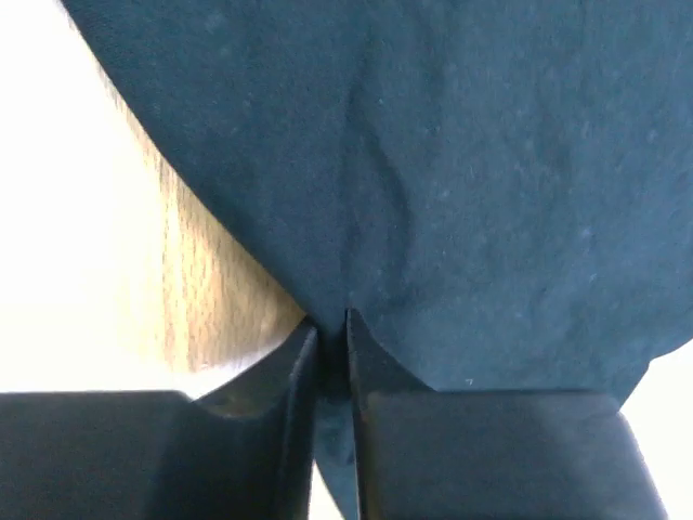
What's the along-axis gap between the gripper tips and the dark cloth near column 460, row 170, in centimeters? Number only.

3.4

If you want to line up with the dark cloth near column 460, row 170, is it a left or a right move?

right

